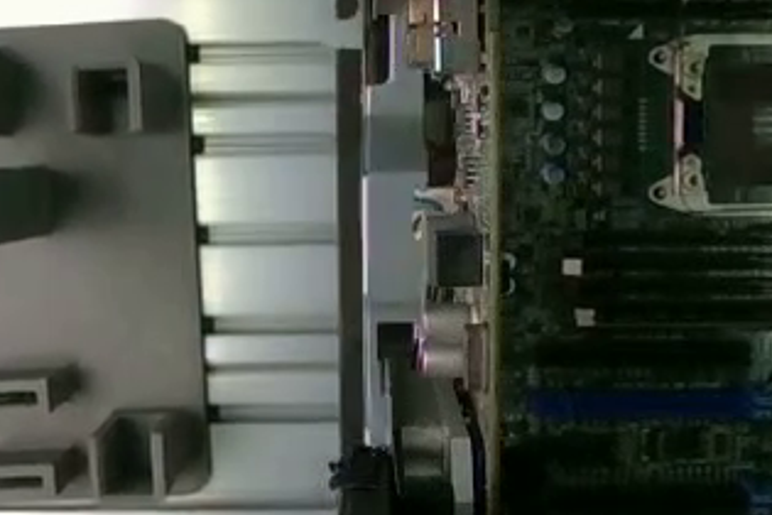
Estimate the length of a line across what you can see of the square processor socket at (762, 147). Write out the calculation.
True size ≈ 7.3 cm
Edges: (762, 35), (762, 212)
Size in pixels = 212 − 35 = 177 px
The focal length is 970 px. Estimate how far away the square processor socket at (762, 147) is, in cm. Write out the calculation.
Depth = focal length × true size / size in pixels = 970 × 7.3 / 177 = 40.0 cm
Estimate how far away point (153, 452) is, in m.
0.385
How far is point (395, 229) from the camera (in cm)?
25.4
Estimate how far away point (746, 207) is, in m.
0.401
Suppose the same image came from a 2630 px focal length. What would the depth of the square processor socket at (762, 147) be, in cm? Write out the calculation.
Depth = focal length × true size / size in pixels = 2630 × 7.3 / 177 = 108.5 cm
